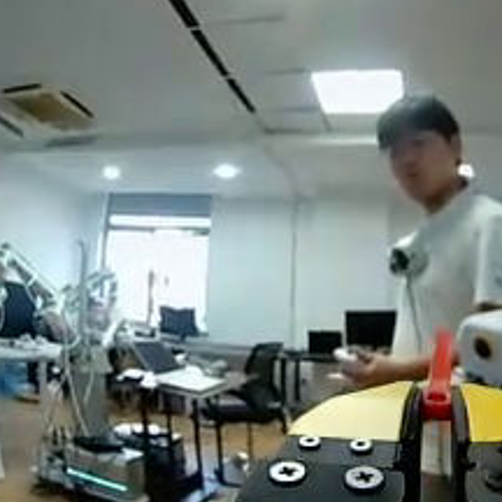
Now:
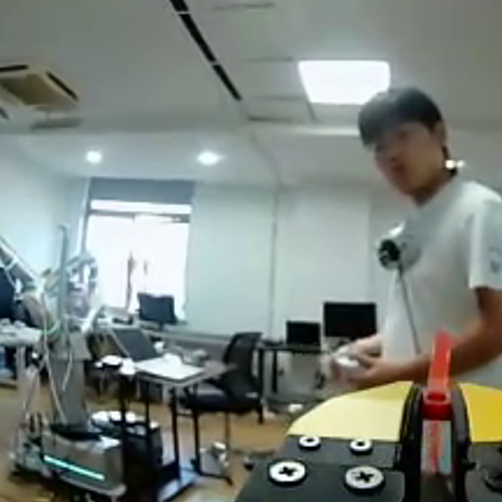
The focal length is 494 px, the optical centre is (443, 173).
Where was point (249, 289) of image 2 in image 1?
[270, 299]
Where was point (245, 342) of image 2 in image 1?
[266, 353]
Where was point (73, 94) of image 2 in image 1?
[88, 111]
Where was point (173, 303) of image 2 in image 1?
[194, 315]
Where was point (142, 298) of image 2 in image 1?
[164, 311]
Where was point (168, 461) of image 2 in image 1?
[191, 471]
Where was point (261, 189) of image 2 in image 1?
[279, 200]
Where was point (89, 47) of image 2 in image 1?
[102, 65]
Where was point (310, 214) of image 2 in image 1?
[329, 224]
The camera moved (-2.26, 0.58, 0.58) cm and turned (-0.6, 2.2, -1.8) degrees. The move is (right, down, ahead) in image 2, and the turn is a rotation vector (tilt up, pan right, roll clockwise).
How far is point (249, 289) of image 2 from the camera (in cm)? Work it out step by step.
Same point in image 1: (270, 299)
Lens distortion: too large to triangulate
Estimated depth ≈ 478.5 cm
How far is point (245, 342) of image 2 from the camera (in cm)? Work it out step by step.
Same point in image 1: (266, 353)
Lens distortion: too large to triangulate
Estimated depth ≈ 278.4 cm
